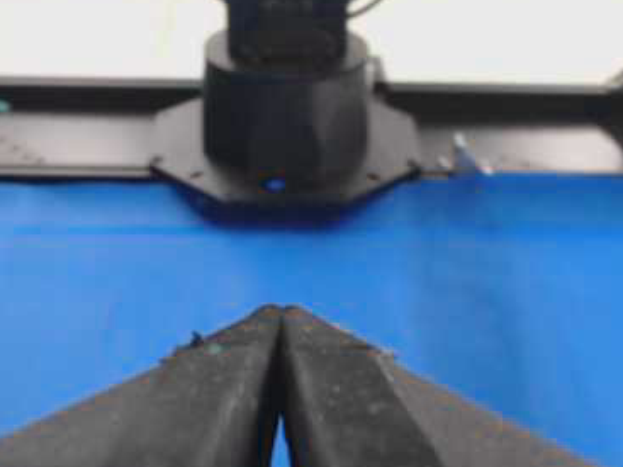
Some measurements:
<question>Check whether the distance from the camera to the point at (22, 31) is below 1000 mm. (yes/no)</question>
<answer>no</answer>
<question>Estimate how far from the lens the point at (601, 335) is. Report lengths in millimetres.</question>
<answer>659 mm</answer>
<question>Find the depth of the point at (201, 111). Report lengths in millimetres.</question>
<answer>856 mm</answer>
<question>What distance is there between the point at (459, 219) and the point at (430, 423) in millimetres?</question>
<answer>673 mm</answer>
